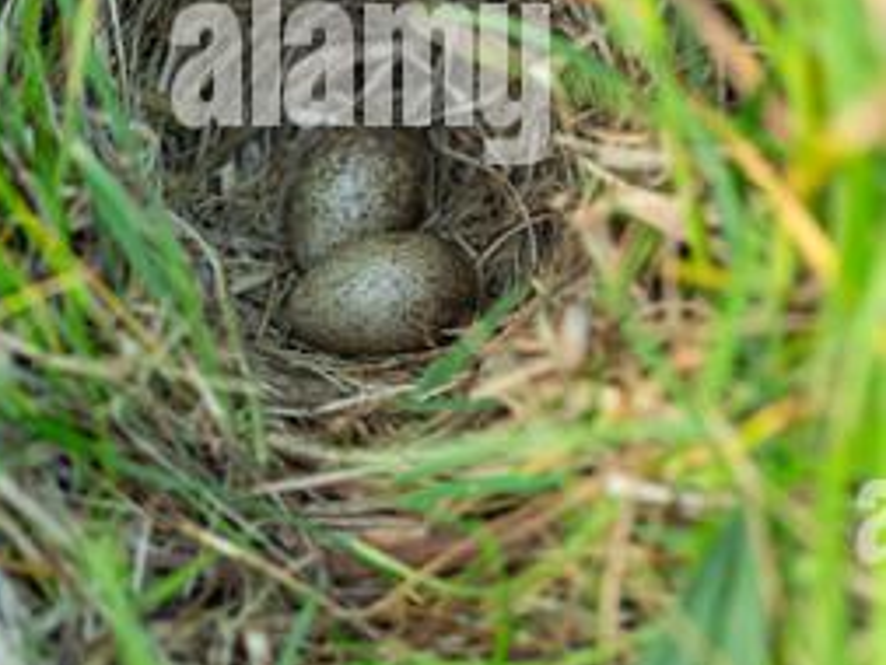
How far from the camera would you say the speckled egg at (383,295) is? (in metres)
0.347
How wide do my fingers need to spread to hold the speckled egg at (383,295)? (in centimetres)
1.3
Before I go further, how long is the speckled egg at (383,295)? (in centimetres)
2.2
